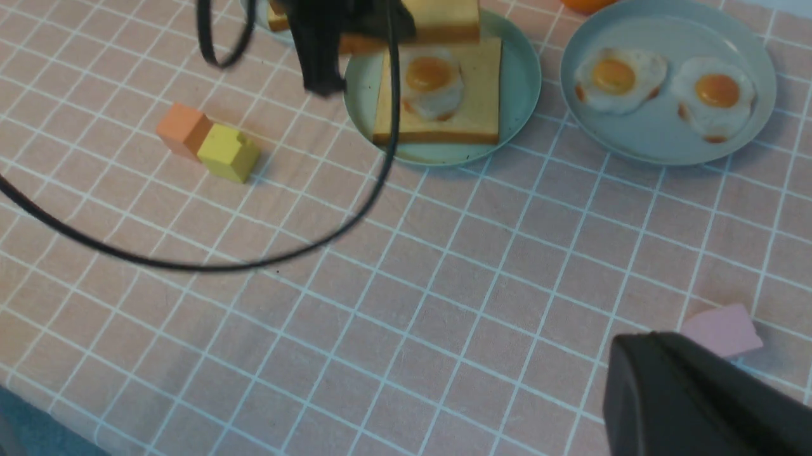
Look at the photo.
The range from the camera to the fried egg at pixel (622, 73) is five hundred thirty-five millimetres.
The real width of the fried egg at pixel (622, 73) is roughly seventy-eight millimetres.
